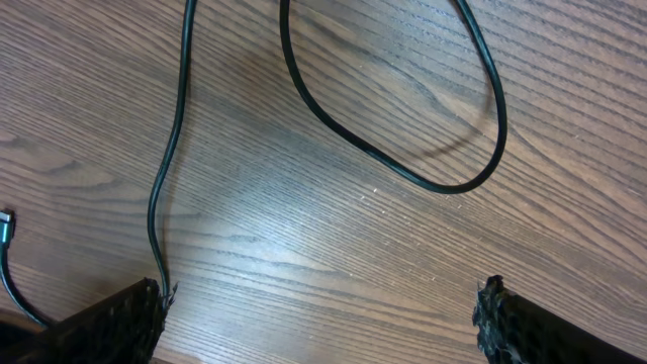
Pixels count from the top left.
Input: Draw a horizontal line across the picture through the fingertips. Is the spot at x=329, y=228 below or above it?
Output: above
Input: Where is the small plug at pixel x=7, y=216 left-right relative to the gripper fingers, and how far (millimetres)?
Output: left by 249 mm
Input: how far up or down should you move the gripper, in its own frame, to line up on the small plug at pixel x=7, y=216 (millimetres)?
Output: down by 64 mm
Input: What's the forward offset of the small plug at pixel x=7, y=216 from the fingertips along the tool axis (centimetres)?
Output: 14.6 cm
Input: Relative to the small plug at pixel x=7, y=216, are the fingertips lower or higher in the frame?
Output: lower
